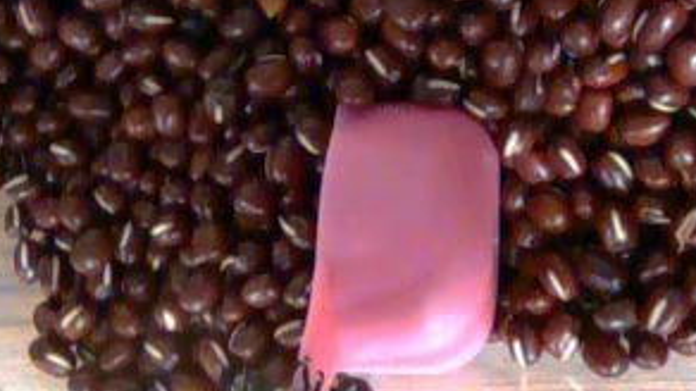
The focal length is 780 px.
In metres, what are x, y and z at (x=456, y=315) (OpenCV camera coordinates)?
(0.014, 0.016, 0.105)

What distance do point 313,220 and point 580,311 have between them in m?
0.042

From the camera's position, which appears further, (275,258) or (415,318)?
(275,258)

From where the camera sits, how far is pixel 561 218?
112mm

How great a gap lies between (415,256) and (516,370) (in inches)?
2.90

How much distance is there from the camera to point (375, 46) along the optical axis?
0.374ft

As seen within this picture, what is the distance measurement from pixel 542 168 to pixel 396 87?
24mm

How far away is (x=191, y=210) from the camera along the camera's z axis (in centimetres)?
12.9

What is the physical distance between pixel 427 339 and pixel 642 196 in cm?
3.6

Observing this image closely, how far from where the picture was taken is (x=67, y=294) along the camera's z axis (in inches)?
5.40

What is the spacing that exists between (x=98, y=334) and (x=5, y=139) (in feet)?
0.124

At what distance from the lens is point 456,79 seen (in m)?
0.112

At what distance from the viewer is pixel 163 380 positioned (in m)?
0.134

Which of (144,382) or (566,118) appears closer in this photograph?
(566,118)

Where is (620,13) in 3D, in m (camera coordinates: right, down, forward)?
(0.037, -0.025, 0.103)

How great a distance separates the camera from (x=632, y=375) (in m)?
0.159

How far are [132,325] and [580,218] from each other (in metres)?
0.076

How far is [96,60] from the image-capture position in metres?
0.129

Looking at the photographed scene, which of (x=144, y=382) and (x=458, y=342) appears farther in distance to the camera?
(x=144, y=382)

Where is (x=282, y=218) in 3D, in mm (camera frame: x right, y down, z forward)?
(-10, 3, 123)

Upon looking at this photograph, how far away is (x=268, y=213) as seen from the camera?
123 millimetres
